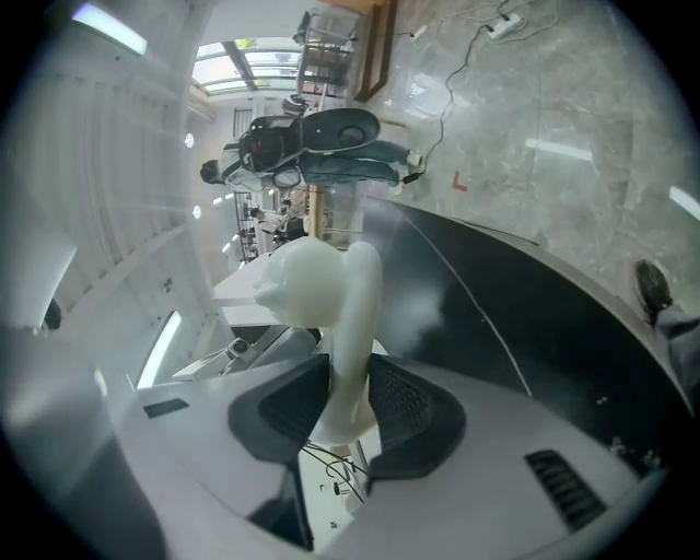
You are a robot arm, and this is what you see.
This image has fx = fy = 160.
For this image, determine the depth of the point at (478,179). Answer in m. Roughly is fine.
0.66m
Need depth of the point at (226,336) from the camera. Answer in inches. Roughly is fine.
122in
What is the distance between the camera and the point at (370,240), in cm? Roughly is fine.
26cm
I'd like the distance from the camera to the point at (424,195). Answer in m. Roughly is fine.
1.07m
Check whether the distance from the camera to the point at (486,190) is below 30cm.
No
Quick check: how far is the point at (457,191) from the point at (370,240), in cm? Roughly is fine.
91cm
